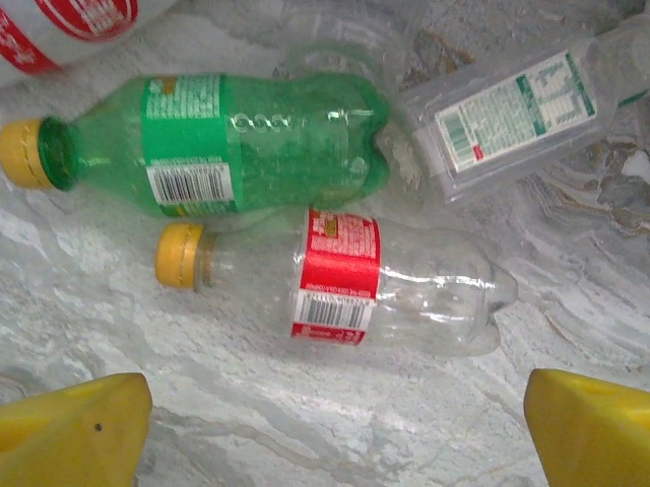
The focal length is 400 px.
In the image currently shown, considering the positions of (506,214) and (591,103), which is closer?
(591,103)

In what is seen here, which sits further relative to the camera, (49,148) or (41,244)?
(41,244)

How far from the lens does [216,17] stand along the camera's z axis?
0.682ft

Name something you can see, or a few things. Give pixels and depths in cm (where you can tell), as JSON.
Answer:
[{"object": "flat clear bottle", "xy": [509, 112]}, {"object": "bench", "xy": [305, 406], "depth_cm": 22.5}, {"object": "red-labelled bottle", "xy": [71, 20], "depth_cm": 16.5}]

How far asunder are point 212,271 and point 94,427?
0.103m

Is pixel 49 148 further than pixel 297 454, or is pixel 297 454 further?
pixel 297 454

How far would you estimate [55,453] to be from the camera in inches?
2.51

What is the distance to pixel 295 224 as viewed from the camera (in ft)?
0.558

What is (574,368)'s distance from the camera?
0.802 ft

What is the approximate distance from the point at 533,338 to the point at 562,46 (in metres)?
0.160

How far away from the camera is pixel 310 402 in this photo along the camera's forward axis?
22.5 centimetres

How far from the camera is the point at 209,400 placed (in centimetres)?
21.8

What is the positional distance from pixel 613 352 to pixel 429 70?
8.17 inches

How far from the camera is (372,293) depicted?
0.163m

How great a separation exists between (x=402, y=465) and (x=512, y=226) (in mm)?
155

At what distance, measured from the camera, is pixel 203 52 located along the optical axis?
0.208 m

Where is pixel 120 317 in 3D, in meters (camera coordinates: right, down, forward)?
(-0.111, 0.039, 0.210)

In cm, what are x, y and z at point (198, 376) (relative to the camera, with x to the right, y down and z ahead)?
(-7.2, 7.2, 21.6)
